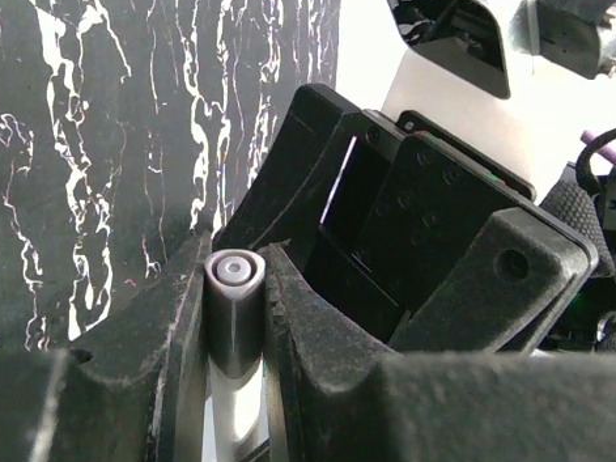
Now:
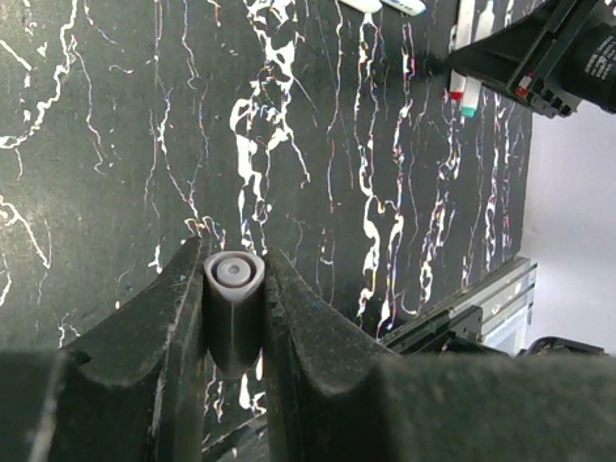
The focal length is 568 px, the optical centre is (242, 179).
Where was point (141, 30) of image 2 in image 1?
out of view
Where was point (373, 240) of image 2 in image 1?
[201, 145]
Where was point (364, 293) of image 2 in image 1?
[195, 204]
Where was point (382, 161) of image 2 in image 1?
[206, 57]
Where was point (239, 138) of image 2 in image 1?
[42, 14]
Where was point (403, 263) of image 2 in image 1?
[231, 171]
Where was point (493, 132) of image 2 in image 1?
[307, 37]
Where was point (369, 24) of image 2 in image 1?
out of view
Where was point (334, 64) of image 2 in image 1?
out of view
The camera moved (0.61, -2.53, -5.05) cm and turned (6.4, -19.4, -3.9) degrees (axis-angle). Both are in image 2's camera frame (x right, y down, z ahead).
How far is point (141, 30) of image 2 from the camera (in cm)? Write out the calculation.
In image 1: out of view, so can't triangulate
Depth ≈ 27.8 cm
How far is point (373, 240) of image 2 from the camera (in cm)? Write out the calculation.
In image 1: (201, 145)
Lens distortion: small
Corrected for the turn = (201, 145) rotated by (-6.4, 19.4, 3.9) degrees = (397, 213)
Parallax in y = 213 - 240 = -27 px
Pixels from centre = 213 - 179 = 34 px
Depth = (focal length × move down - pixels from centre × move ahead) / parallax = (568 × (-2.53) - 34 × (-5.05)) / (-27) = (-1437.04 - (-171.7)) / (-27) = -1265.34 / (-27) = 46.9 cm
